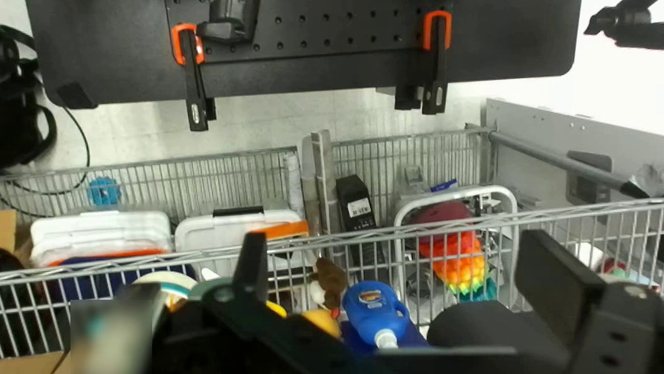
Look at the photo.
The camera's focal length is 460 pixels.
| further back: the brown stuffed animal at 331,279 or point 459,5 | The brown stuffed animal at 331,279. |
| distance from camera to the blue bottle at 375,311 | 0.57 m. |
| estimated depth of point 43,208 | 1.21 m. |
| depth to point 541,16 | 0.53 m. |
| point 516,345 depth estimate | 0.56 m. |
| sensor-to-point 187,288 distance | 0.55 m. |
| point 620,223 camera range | 0.70 m. |
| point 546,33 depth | 0.54 m. |
